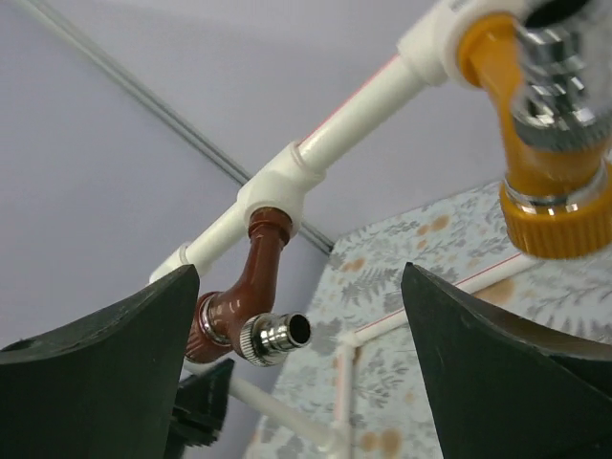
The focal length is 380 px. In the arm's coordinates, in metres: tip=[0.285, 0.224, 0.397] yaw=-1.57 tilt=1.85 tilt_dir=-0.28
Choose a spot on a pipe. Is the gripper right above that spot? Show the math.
Pipe: at (547, 160)
Going straight down, the gripper lands: below the image
Gap right in the image ≈ 0.088 m
Gap up in the image ≈ -0.023 m, ignoring height (the point only appears above the landing spot because of the viewpoint)
Image right, in the arm's axes = (cos(yaw), sin(yaw)) = (cos(-1.57), sin(-1.57)) = (0.001, -1.000)
Image up, in the arm's axes = (-sin(yaw), cos(yaw)) = (1.000, 0.001)
Move = gap right * image right + gap up * image up = 0.088 * (0.001, -1.000) + (-0.023) * (1.000, 0.001) = (-0.023, -0.088) m
Target = tip + move = (0.285, 0.224) + (-0.023, -0.088) = (0.262, 0.136) m
Length of the move = sqrt((-0.023)^2 + (-0.088)^2) = 0.091 m
Lined up (within 0.02 m)? 0.091 >= 0.02, so no
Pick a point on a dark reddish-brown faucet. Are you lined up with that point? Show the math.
Dark reddish-brown faucet: at (232, 319)
Going straight down, the gripper lands: below the image
Gap right in the image ≈ -0.055 m
Gap up in the image ≈ 0.024 m
Image right, in the arm's axes = (cos(yaw), sin(yaw)) = (cos(-1.57), sin(-1.57)) = (0.001, -1.000)
Image up, in the arm's axes = (-sin(yaw), cos(yaw)) = (1.000, 0.001)
Move = gap right * image right + gap up * image up = -0.055 * (0.001, -1.000) + 0.024 * (1.000, 0.001) = (0.024, 0.055) m
Target = tip + move = (0.285, 0.224) + (0.024, 0.055) = (0.309, 0.279) m
Length of the move = sqrt(0.024^2 + 0.055^2) = 0.060 m
Lined up (within 0.02 m)? 0.060 >= 0.02, so no
